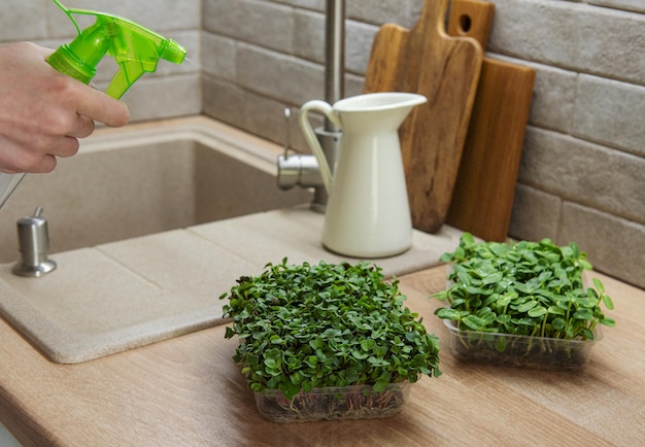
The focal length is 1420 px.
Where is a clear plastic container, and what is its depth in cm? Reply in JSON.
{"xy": [519, 350], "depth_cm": 146.4}
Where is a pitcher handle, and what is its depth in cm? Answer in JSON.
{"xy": [314, 139], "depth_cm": 178.3}
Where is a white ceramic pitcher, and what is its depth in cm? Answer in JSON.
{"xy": [365, 173], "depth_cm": 168.0}
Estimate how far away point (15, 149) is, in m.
1.370
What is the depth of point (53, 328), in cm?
152.3
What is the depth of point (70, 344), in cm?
149.1
